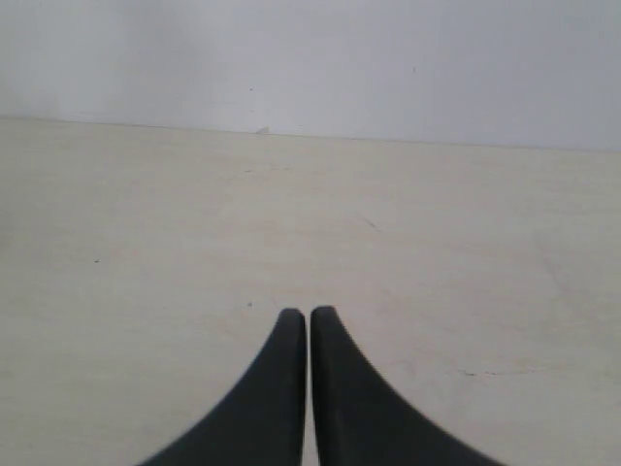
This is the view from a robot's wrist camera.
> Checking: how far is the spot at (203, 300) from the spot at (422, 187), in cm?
Roughly 29.1 cm.
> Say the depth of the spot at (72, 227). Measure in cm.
Roughly 50.0 cm.
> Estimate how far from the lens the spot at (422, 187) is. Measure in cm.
Roughly 56.0 cm.
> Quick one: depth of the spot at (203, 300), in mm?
Roughly 401 mm.
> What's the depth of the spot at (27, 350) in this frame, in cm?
Roughly 35.8 cm.
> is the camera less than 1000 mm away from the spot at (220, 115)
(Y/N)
Y.
